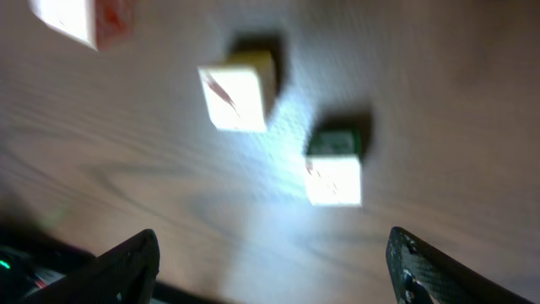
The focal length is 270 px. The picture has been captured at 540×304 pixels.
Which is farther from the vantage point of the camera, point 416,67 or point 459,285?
point 416,67

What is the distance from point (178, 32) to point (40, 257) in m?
0.384

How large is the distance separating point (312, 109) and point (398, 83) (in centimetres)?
4.7

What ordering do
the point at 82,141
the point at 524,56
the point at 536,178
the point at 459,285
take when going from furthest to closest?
the point at 82,141 > the point at 536,178 > the point at 524,56 > the point at 459,285

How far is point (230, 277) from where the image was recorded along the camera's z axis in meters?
0.285

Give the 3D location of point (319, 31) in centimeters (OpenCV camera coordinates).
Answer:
(2.6, -5.9, 13.5)

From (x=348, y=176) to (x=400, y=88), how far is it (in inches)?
2.08

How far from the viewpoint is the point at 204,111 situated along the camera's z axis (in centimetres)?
18.0

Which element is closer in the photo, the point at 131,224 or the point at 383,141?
the point at 383,141

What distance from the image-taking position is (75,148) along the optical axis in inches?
9.32

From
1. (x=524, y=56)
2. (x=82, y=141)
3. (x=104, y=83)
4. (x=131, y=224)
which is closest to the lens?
(x=524, y=56)

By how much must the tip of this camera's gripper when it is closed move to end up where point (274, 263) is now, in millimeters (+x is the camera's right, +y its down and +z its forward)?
(7, 69, 157)

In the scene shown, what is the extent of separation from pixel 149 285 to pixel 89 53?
16.1 centimetres

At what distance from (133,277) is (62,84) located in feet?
0.608

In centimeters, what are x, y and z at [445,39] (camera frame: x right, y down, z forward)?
(8.1, -5.1, 12.3)

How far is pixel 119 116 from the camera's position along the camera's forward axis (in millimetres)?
203

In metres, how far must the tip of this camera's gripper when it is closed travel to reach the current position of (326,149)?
0.072

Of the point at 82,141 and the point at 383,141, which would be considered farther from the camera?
the point at 82,141

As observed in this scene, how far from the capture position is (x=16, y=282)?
0.352 m

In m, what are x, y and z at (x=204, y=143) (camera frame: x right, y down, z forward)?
(-0.045, -0.005, 0.195)

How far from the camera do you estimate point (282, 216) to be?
21.5cm

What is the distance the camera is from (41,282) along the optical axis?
14.07 inches

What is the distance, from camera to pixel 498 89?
0.128 meters

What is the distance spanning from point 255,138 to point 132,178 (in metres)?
0.129

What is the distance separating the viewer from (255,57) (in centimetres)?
14.6

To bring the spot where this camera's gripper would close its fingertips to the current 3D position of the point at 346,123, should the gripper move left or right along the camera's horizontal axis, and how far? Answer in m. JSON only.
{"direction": "right", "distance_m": 0.046}

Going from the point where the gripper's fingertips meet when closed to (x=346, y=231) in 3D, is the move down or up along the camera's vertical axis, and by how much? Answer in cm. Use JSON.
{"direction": "down", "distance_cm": 2.6}
